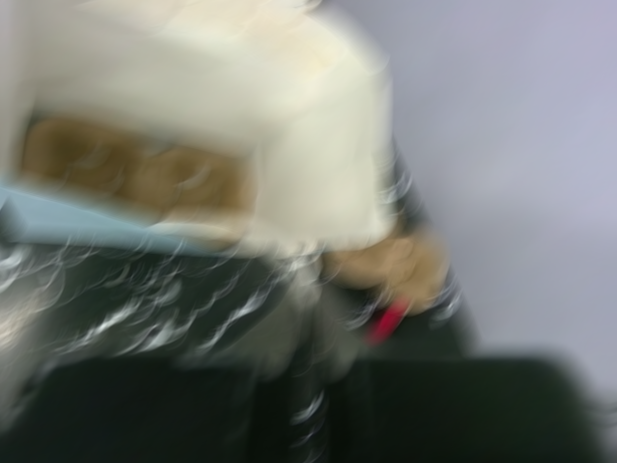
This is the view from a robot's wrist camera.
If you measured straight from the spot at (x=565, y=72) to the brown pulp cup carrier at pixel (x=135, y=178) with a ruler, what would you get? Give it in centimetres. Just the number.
46
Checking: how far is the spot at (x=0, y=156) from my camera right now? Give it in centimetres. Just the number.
28
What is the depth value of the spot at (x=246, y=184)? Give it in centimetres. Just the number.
42
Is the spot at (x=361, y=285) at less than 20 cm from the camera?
Nope.
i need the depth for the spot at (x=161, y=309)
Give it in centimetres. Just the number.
42
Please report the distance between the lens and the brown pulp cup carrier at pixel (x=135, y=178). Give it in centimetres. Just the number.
36
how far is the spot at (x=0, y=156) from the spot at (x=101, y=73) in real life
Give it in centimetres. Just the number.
10
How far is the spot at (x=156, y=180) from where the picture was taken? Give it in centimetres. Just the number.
37
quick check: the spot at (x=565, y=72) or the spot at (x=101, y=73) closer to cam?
spot at (x=101, y=73)
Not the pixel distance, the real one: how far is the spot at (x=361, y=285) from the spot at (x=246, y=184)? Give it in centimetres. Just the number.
27
